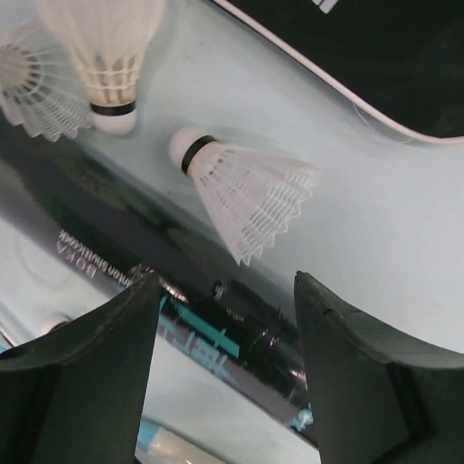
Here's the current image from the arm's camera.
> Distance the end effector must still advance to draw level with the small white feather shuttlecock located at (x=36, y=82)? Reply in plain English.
0.145 m from the fingertips.
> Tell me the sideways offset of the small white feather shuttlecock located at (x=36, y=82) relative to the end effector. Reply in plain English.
Probably 0.122 m left.
